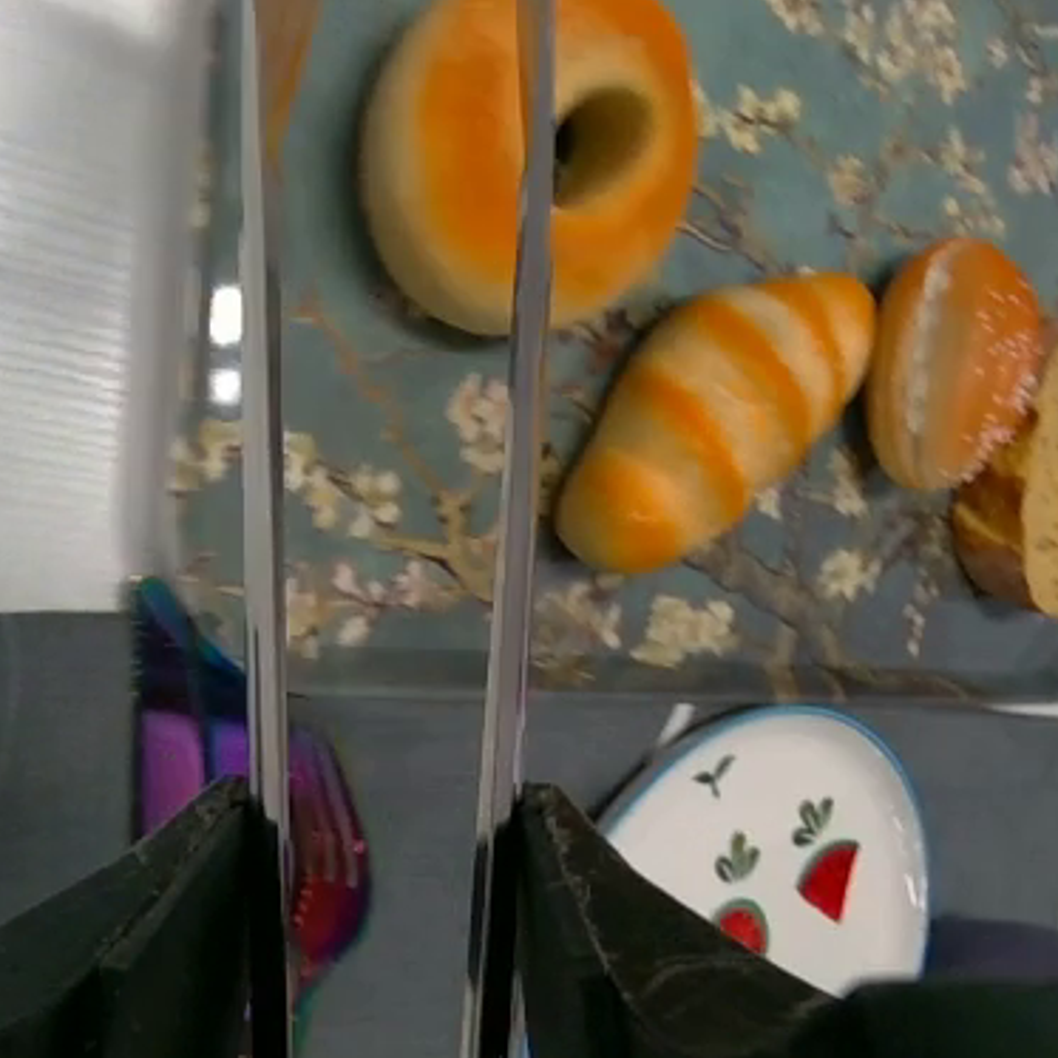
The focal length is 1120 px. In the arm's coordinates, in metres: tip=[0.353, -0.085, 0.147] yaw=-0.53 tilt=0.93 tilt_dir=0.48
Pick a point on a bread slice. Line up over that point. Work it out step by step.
Bread slice: at (1036, 514)
Where the gripper would land: (78, 690)
Error right in the picture ≈ 0.360 m
Error up in the picture ≈ 0.042 m
Picture right, in the arm's axes = (cos(yaw), sin(yaw)) = (cos(-0.53), sin(-0.53)) = (0.863, -0.506)
Picture up, in the arm's axes = (-sin(yaw), cos(yaw)) = (0.506, 0.863)
Move = error right * picture right + error up * picture up = 0.360 * (0.863, -0.506) + 0.042 * (0.506, 0.863) = (0.332, -0.146) m
Target = tip + move = (0.353, -0.085) + (0.332, -0.146) = (0.685, -0.231) m
Distance to move = sqrt(0.332^2 + (-0.146)^2) = 0.363 m
Lined up already (within 0.02 m)? 0.363 >= 0.02, so no
